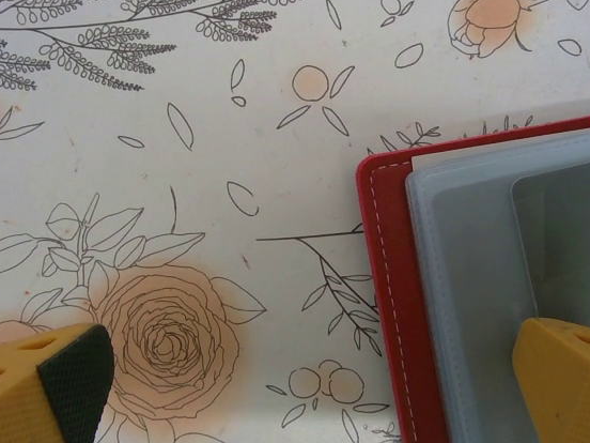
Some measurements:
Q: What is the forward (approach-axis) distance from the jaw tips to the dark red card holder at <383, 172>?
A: 2.4 centimetres
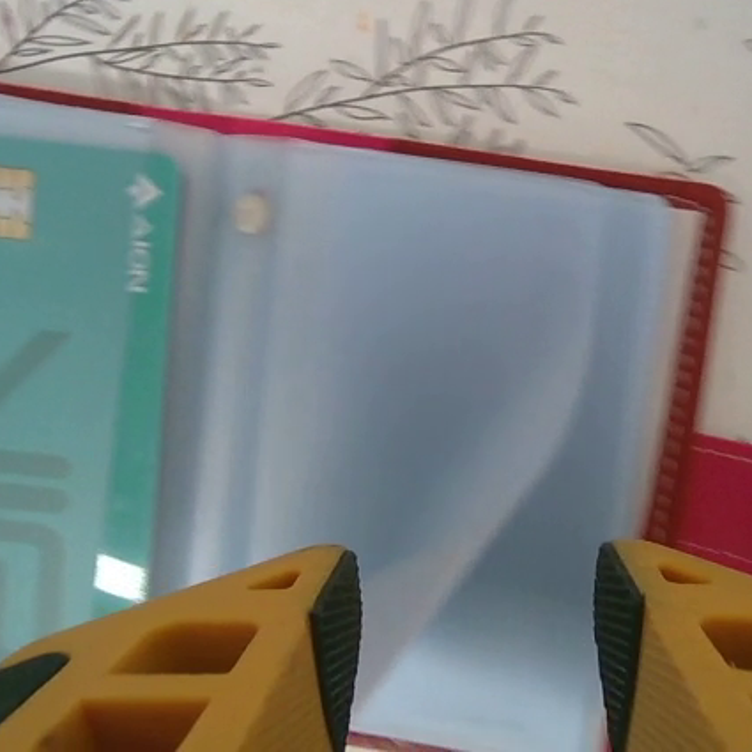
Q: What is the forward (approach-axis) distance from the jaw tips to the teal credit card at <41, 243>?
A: 3.5 centimetres
